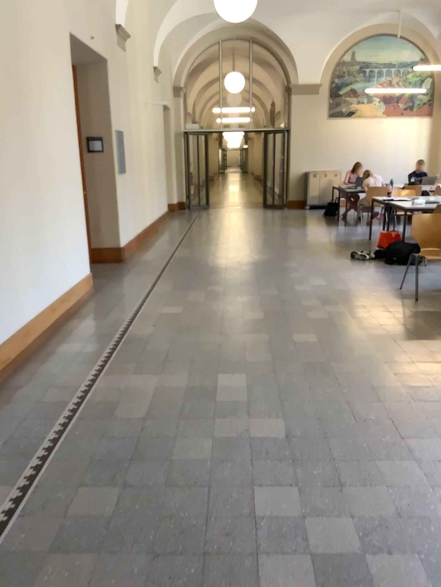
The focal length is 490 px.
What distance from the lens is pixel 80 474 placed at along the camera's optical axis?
2340 millimetres

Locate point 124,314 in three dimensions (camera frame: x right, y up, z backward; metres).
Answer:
(-0.91, -0.26, -4.69)

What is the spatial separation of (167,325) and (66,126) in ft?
7.09

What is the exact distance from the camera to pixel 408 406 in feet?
9.55

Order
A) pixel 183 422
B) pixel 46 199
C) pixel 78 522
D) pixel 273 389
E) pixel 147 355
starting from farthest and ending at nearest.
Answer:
1. pixel 46 199
2. pixel 147 355
3. pixel 273 389
4. pixel 183 422
5. pixel 78 522

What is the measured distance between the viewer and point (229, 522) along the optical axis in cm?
202

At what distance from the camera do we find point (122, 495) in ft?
7.19

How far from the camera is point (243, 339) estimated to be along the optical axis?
4.03m

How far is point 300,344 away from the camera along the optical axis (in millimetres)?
3924

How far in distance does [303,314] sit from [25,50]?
10.6ft

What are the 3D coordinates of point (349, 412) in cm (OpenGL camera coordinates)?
(75, -73, -287)

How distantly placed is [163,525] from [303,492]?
63 centimetres

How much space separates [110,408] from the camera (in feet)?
9.74

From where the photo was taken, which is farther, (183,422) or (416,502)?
(183,422)

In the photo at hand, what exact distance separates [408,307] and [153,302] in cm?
251

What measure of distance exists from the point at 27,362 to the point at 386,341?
278 cm

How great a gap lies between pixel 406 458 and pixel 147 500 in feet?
4.15

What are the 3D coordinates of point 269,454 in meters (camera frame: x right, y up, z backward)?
(0.25, -0.84, -2.49)

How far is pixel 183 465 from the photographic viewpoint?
7.88 ft

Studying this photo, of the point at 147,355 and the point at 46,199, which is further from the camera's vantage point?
the point at 46,199

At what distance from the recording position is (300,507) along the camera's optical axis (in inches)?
83.1

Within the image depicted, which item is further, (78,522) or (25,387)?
(25,387)

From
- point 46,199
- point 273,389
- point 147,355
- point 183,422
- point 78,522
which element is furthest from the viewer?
point 46,199
